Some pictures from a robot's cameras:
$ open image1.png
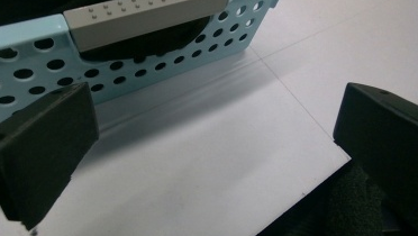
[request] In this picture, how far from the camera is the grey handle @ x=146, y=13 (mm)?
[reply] 107 mm
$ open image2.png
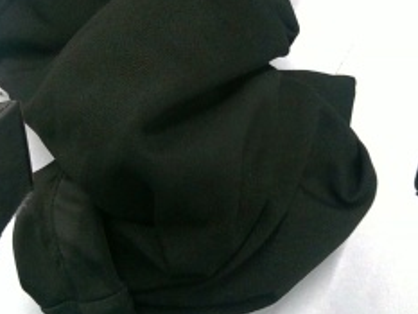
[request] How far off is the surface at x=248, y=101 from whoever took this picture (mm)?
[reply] 135 mm
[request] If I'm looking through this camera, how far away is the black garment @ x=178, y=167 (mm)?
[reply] 113 mm
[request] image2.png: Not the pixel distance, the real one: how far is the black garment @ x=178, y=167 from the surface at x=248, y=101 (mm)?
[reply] 38 mm
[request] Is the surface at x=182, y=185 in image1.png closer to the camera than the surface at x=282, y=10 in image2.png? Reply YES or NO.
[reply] YES
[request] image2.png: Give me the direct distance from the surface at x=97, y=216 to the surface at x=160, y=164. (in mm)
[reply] 34 mm
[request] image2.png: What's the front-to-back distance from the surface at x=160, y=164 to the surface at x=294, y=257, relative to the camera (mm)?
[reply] 38 mm
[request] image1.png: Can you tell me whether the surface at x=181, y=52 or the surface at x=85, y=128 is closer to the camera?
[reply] The surface at x=85, y=128
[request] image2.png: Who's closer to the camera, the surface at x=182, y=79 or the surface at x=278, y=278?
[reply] The surface at x=182, y=79
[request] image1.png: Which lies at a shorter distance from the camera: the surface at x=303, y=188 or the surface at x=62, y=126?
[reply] The surface at x=62, y=126
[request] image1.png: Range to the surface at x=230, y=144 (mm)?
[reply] 176 mm
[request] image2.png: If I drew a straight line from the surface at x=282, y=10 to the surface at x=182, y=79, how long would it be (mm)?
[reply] 89 mm
